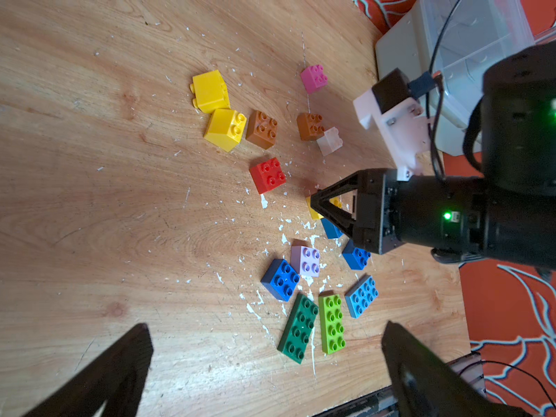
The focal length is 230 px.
1. For this image, determine the depth of point 184,63. A rough figure will do. Reply in plain English.
25 centimetres or so.
2. For this image, determine the depth of point 249,266. A rough figure will do. Reply in plain English.
26 centimetres or so.
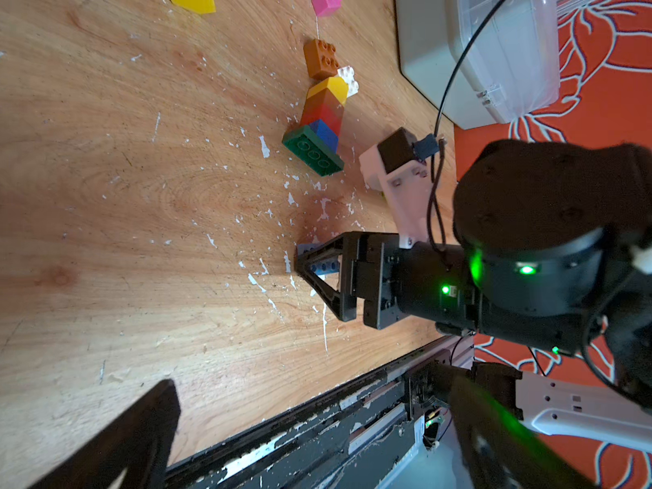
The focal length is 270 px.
3. For this image, determine the depth of point 115,383. A rough figure will do. Reply in plain English.
16 centimetres or so.
4. For this image, determine the depth of point 120,142. A rough figure will do. Reply in plain English.
17 centimetres or so.
